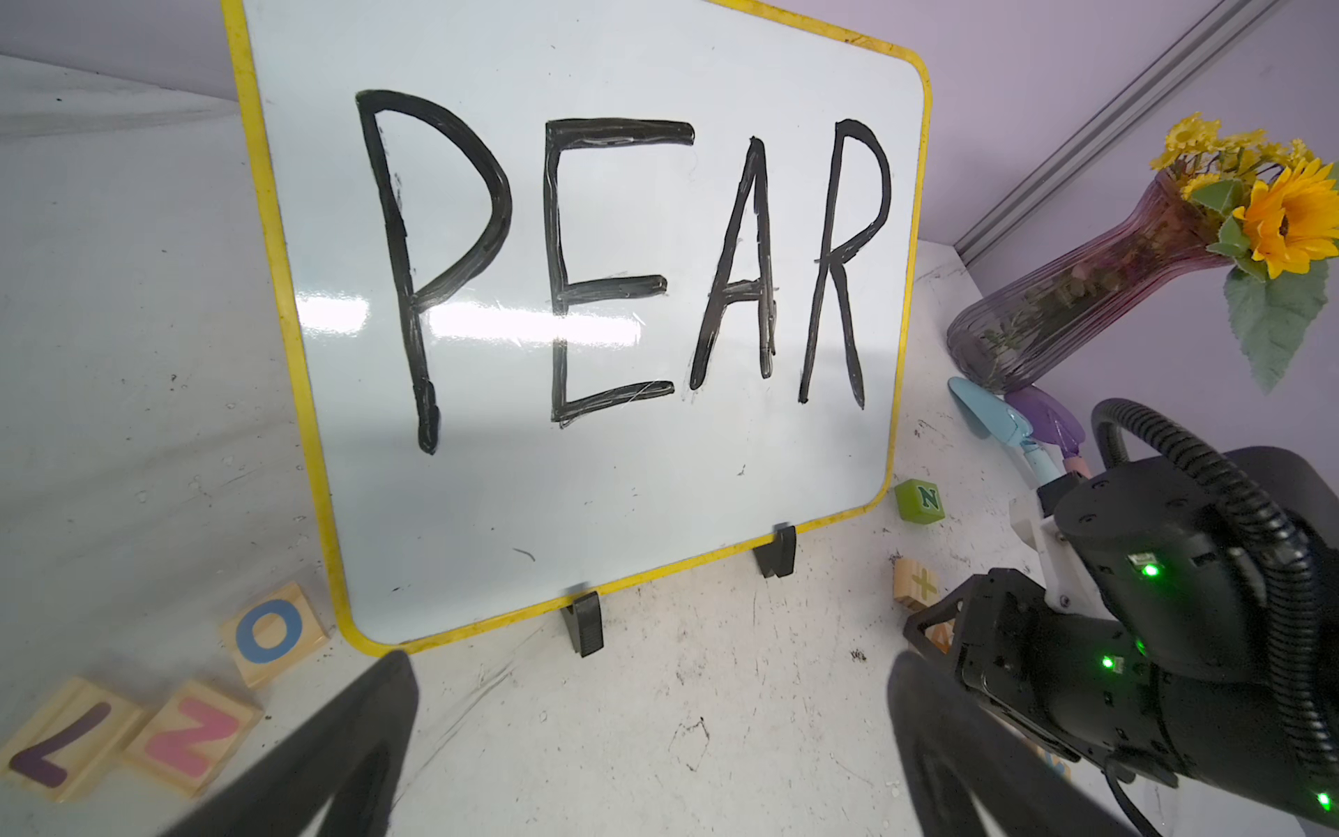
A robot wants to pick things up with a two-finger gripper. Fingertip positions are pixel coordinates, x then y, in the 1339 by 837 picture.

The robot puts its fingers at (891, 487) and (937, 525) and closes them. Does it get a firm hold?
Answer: Yes

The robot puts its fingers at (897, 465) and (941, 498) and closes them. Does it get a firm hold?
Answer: No

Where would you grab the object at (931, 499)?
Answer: [[893, 474], [935, 536]]

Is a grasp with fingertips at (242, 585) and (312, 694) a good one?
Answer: Yes

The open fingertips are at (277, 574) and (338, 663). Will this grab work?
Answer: No

